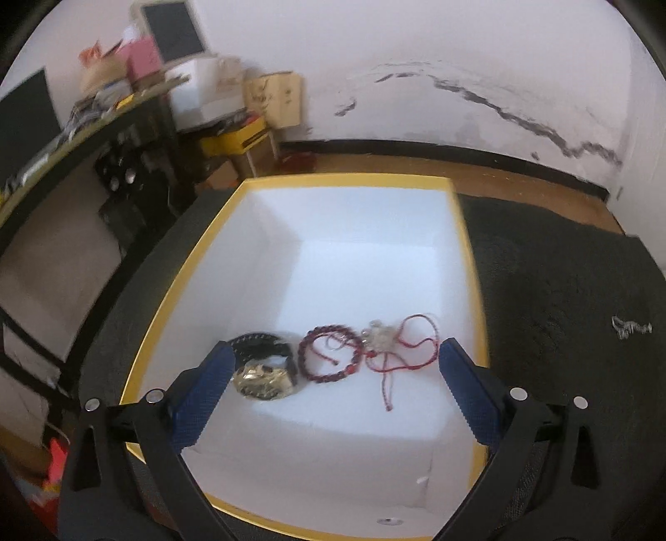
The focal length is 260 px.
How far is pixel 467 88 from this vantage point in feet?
3.270

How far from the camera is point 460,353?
0.304 feet

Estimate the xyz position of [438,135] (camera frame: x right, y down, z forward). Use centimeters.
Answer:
(62.4, -79.2, 127.4)

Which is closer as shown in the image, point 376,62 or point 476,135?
point 376,62

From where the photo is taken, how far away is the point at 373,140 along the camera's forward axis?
1.414 metres

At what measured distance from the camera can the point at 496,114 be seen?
104.5 centimetres

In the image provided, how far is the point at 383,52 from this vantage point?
980mm

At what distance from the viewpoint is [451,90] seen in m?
1.040

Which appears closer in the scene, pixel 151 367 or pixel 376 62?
pixel 151 367

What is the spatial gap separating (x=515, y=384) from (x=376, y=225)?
0.813 feet

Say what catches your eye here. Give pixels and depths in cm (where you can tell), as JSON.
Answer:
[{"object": "dark red bead bracelet", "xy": [329, 354]}, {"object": "silver chain", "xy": [631, 327]}, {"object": "black strap", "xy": [262, 373], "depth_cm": 19.6}, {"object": "yellow box", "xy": [350, 180], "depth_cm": 26.8}, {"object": "dark mat", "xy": [562, 271]}, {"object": "silver charm", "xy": [388, 346], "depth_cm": 24.6}]

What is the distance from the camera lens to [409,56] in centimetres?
96.2

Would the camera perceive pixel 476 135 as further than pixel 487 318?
Yes

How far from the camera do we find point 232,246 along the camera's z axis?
274 millimetres

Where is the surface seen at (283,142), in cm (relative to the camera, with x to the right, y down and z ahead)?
(-34.3, -86.2, 157.3)

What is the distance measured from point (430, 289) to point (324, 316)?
0.413 ft

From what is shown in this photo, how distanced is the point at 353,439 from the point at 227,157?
128.3cm

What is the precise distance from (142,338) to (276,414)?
23.1 cm
